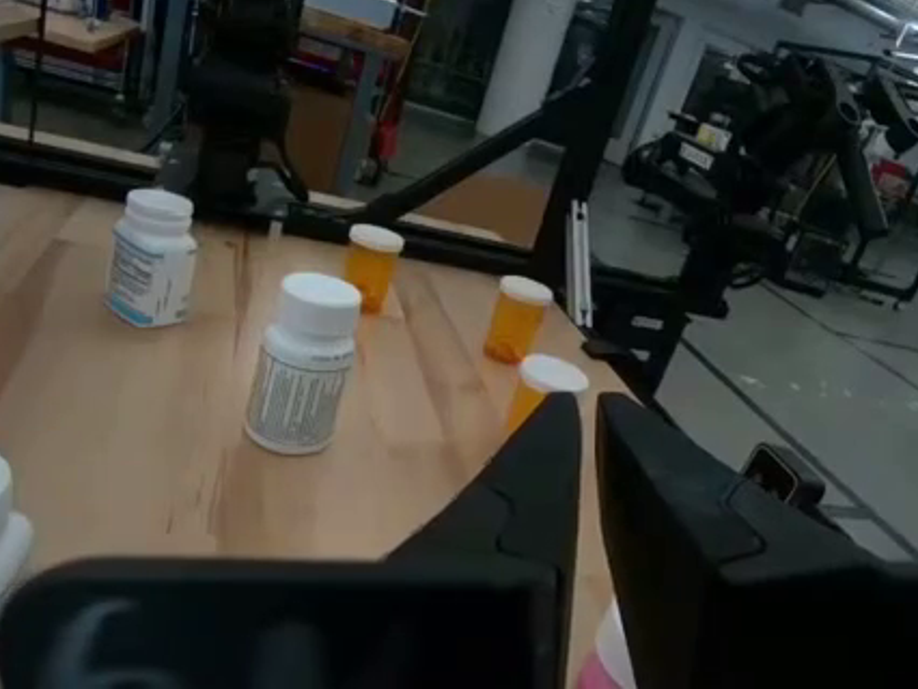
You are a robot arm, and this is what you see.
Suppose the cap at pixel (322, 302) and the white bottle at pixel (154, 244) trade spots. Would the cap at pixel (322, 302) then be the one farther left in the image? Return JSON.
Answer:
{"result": "yes"}
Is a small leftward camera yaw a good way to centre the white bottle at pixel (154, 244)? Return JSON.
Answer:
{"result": "yes"}
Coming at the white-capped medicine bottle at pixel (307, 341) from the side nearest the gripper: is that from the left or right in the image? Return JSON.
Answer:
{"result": "right"}
